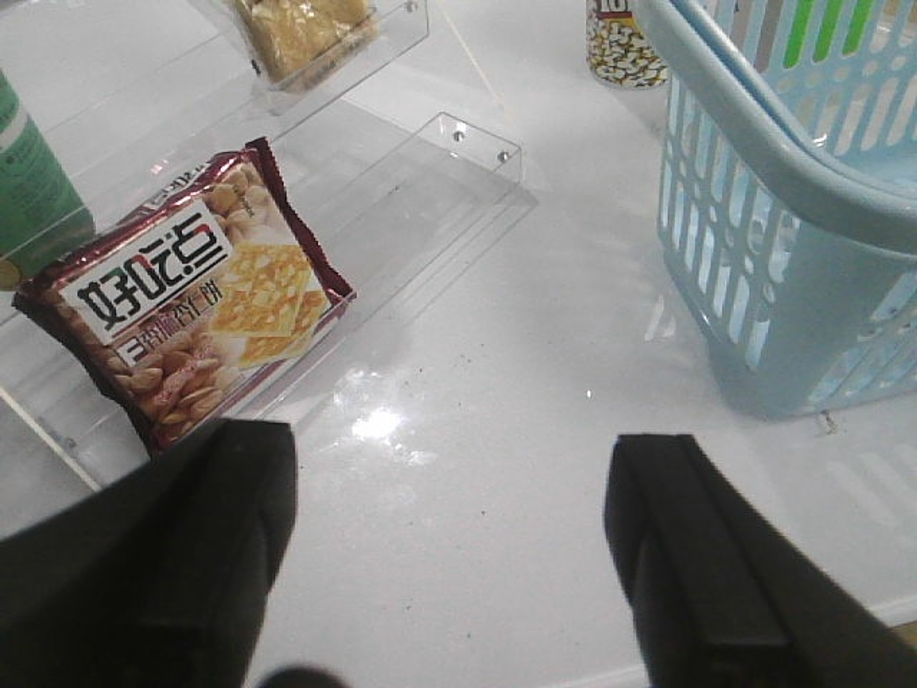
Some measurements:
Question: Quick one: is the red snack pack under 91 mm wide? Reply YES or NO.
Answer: NO

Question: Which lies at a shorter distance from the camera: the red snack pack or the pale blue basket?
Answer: pale blue basket

